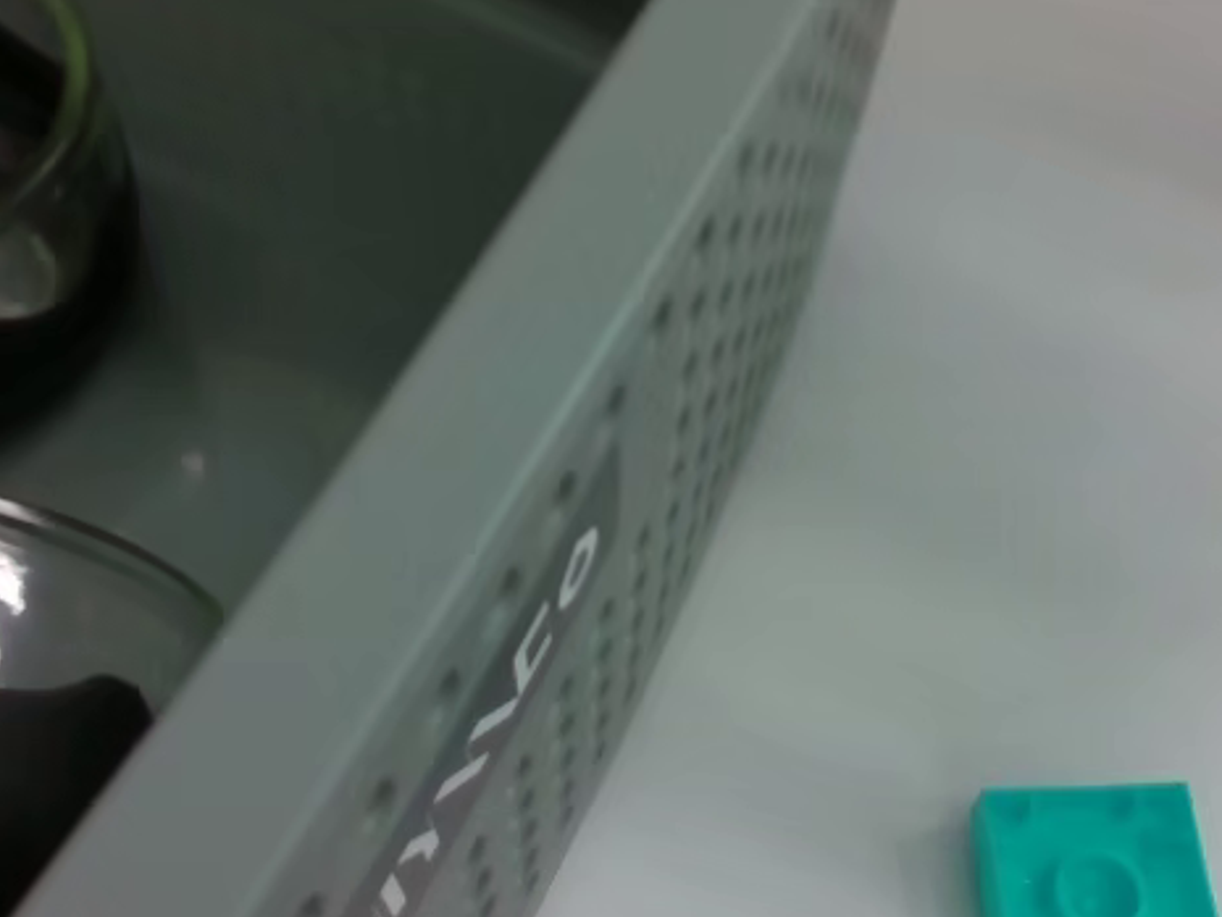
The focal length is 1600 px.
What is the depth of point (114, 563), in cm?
18.8
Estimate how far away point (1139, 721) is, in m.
0.259
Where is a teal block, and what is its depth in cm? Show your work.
Pixel: (1091, 873)
Opposite edges: (981, 901), (1210, 891)
Size in the image = √((1210 − 981)² + (901 − 891)²) = 229 px
Physical size ≈ 3.3 cm
Distance = focal length × physical size / size in the image = 1600 × 3.3 / 229 = 23.1 cm
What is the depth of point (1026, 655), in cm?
26.2
